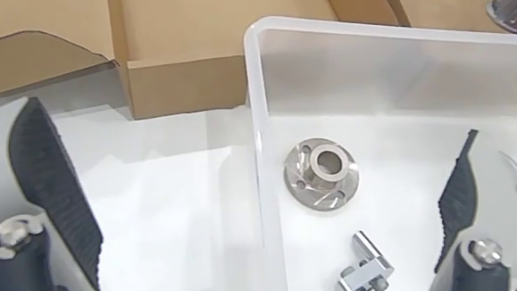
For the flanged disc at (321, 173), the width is 5.6 cm.
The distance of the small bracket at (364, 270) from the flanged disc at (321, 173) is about 7.1 cm.
